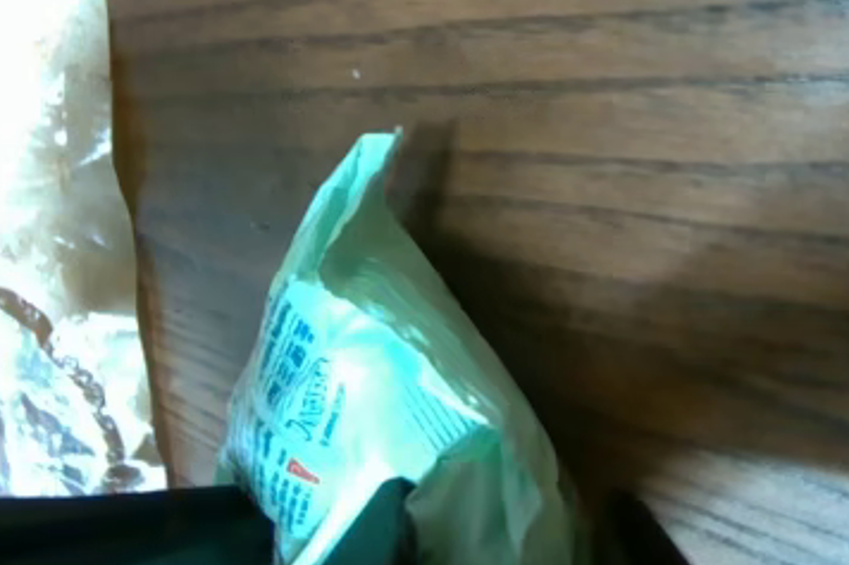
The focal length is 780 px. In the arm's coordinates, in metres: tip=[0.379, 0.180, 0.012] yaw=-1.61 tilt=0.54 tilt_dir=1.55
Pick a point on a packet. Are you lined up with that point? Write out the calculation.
Packet: at (375, 399)
Going straight down, the gripper lands at: (600, 434)
Offset right in the image ≈ -0.017 m
Offset up in the image ≈ 0.016 m
Image right, in the arm's axes = (cos(yaw), sin(yaw)) = (cos(-1.61), sin(-1.61)) = (-0.039, -0.999)
Image up, in the arm's axes = (-sin(yaw), cos(yaw)) = (0.999, -0.039)
Move = offset right · image right + offset up · image up = -0.017 · (-0.039, -0.999) + 0.016 · (0.999, -0.039) = (0.017, 0.016) m
Target = tip + move = (0.379, 0.180) + (0.017, 0.016) = (0.396, 0.196) m
Length of the move = √(0.017² + 0.016²) = 0.023 m
Lined up (within 0.02 m)? 0.023 ≥ 0.02, so no
